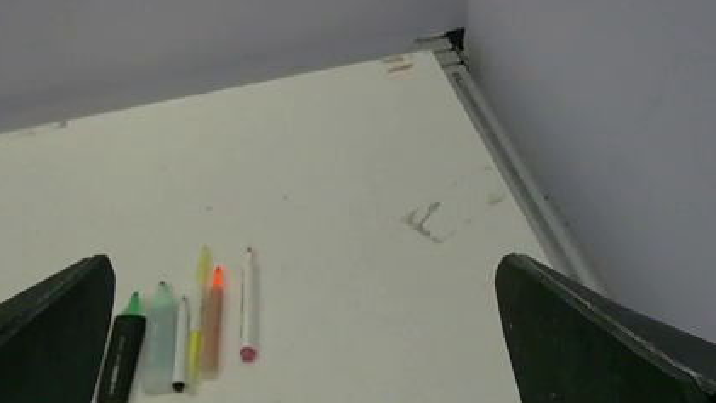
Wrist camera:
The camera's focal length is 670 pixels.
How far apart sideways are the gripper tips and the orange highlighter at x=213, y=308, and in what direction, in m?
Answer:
Close to 0.078 m to the left.
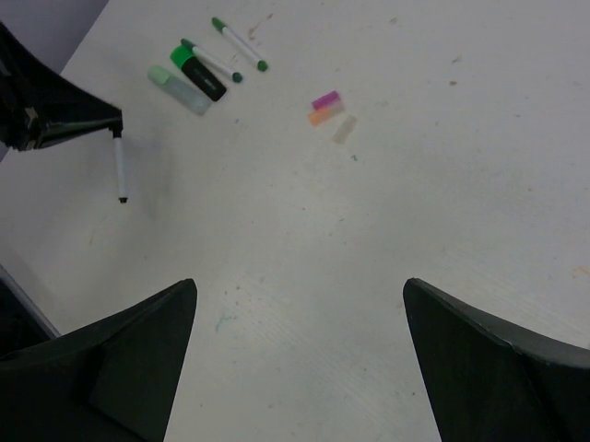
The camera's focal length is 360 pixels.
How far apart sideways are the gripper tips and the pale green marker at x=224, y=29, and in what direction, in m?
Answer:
Close to 0.103 m to the left.
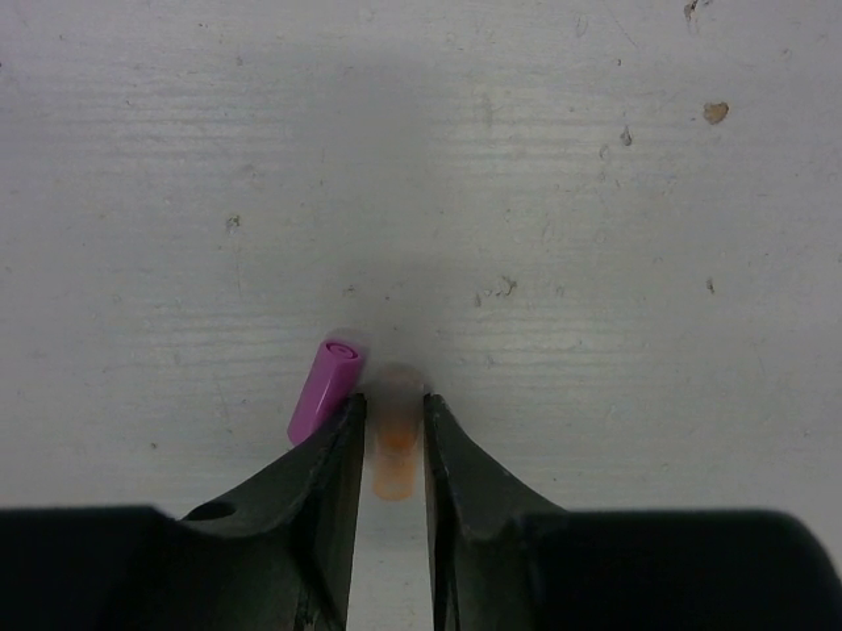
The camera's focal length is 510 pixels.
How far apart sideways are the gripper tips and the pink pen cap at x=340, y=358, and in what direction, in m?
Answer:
Close to 0.016 m to the left.
